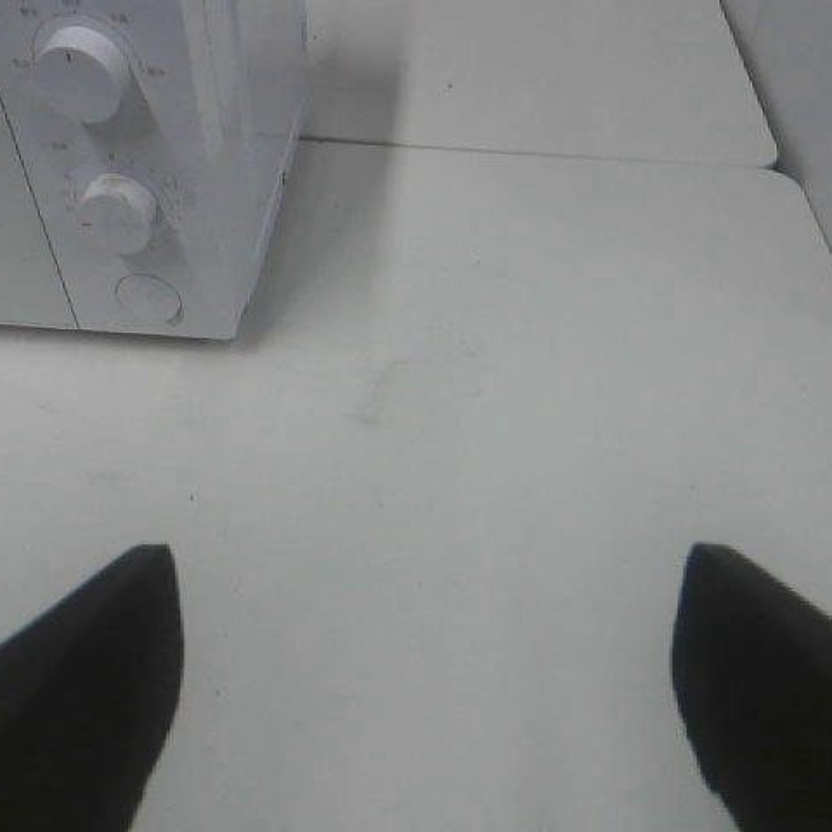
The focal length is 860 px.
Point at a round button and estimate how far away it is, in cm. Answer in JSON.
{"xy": [84, 77], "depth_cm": 37.7}
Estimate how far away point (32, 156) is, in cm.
42.8
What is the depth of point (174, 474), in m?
0.464
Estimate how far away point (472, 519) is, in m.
0.452
